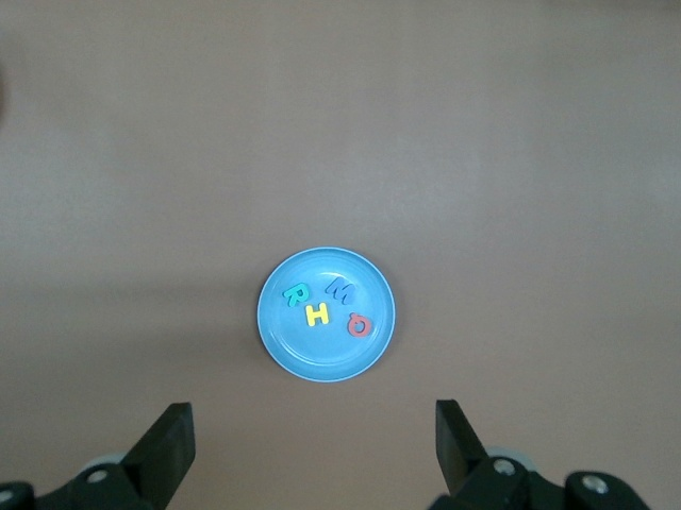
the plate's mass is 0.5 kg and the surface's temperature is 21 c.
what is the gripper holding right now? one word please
nothing
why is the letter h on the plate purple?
the h is actually yellow, not purple.
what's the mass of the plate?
the plate's mass is 0.5 kg.
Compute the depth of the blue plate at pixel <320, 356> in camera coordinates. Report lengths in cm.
61.6 centimeters
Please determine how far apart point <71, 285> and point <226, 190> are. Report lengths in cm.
26.7 centimeters
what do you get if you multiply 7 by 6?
7 times 6 is 42.
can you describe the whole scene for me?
a round blue plate sits on a plain greyish-beige surface with a few colourful letters on it. two black gripper fingers reach in from the bottom corners, and the rest of the surface is mostly empty.
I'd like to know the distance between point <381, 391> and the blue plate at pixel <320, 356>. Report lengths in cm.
10.9 centimeters
